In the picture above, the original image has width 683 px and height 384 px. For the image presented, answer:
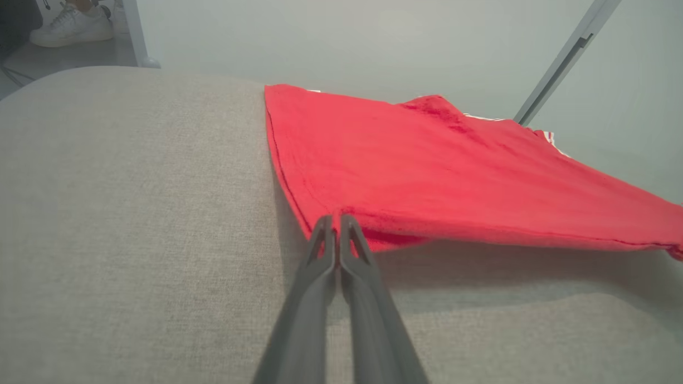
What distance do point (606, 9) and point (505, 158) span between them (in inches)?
24.47

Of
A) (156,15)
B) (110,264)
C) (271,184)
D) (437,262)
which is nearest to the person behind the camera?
(110,264)

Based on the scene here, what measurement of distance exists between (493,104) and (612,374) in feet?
2.40

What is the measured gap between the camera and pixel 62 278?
0.14 metres

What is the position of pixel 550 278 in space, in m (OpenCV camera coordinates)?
(0.169, 0.070, 0.213)

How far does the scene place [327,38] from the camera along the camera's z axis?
0.62 m

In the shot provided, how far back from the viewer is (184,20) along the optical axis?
1.901 feet

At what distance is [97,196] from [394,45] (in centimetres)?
63.8

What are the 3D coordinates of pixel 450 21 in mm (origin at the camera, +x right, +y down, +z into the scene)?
(242, -379, 612)

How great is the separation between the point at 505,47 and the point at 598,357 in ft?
2.28

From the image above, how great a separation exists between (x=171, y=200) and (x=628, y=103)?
1159 millimetres

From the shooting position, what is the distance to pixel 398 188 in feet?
0.76

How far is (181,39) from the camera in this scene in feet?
1.99

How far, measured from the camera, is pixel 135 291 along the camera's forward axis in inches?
5.76

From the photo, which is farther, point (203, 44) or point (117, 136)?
point (203, 44)

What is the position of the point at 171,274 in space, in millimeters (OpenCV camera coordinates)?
(-99, 49, 156)

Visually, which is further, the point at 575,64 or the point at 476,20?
the point at 575,64

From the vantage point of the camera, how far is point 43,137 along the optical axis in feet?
0.72

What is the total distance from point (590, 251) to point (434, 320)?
0.626 ft

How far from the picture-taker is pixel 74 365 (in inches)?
4.67

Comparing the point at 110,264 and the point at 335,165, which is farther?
the point at 335,165

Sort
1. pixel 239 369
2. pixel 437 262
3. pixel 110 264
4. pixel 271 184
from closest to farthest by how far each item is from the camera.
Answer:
pixel 239 369, pixel 110 264, pixel 437 262, pixel 271 184

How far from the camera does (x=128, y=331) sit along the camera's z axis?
5.23 inches
